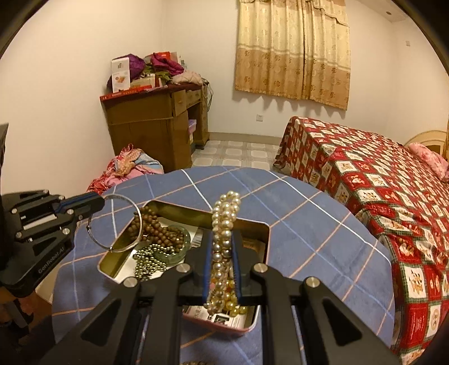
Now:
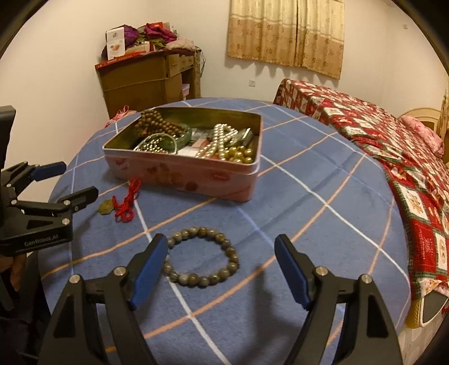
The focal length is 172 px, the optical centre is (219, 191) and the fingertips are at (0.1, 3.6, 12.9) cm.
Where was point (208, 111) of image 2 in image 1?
[209, 214]
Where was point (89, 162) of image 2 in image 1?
[87, 258]
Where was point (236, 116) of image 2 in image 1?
[241, 225]
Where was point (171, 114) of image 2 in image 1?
[168, 211]
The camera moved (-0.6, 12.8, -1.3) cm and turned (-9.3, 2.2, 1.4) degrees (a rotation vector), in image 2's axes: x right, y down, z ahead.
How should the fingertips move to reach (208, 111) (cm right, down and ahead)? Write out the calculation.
Same point in image 1: (209, 214)
Lens distortion: too large to triangulate
Depth by eye: about 26.9 cm
Right of the camera: about -1.8 cm
Down from the camera: about -13.5 cm
From the fingertips = (right, down, depth) - fingertips = (-1.8, -13.5, 26.9) - (0.1, 3.6, 12.9) = (-1.9, -17.1, 14.0) cm
Would the fingertips close on that exact spot? no
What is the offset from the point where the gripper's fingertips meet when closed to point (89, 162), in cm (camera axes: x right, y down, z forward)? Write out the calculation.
Same point in image 1: (87, 258)
Lens distortion: too large to triangulate
Depth by eye: about 22.7 cm
Right of the camera: about -21.8 cm
Down from the camera: about -4.9 cm
From the fingertips = (right, down, depth) - fingertips = (-21.8, -4.9, 22.7) - (0.1, 3.6, 12.9) = (-21.9, -8.5, 9.8) cm
Would the fingertips close on that exact spot? no
